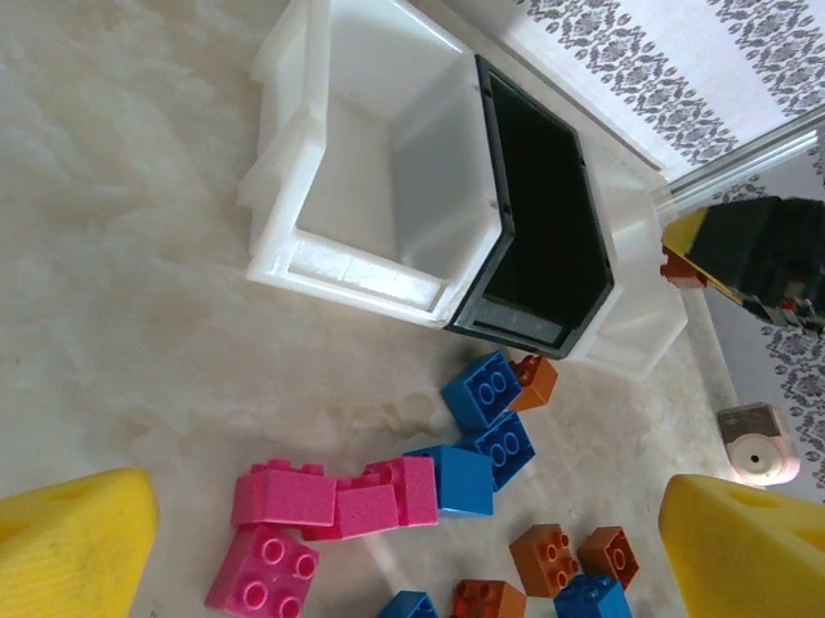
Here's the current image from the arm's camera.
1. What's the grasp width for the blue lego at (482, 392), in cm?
About 3.5 cm, judging by the image.
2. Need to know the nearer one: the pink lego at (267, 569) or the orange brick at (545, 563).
The nearer one is the pink lego.
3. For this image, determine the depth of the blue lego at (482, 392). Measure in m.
Maybe 0.320 m.
